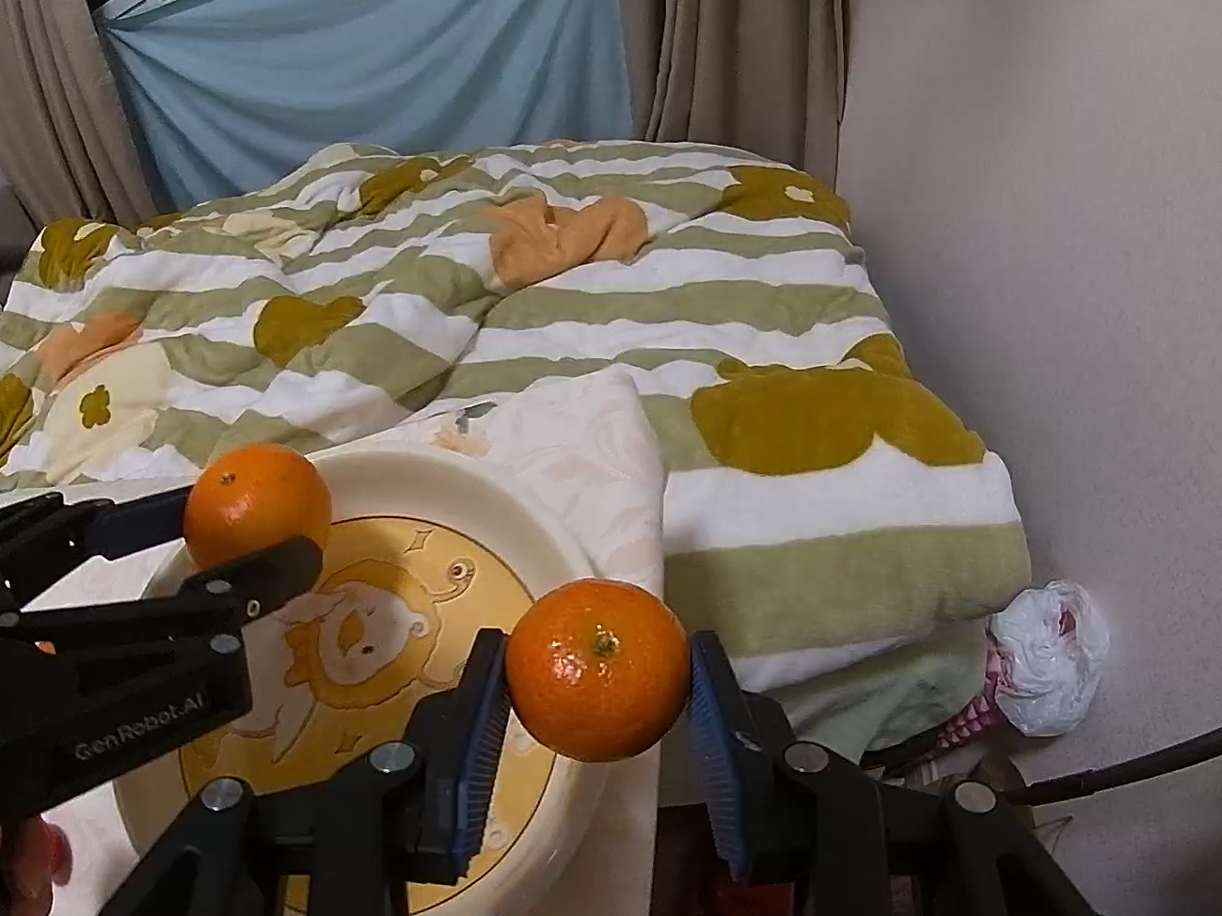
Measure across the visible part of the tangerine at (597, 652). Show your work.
Physical span ≈ 3.5 cm
Opposite edges: (597, 579), (597, 761)
Span in the image = 761 − 579 = 182 px
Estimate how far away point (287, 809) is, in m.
0.065
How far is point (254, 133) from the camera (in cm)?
107.5
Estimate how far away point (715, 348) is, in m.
0.572
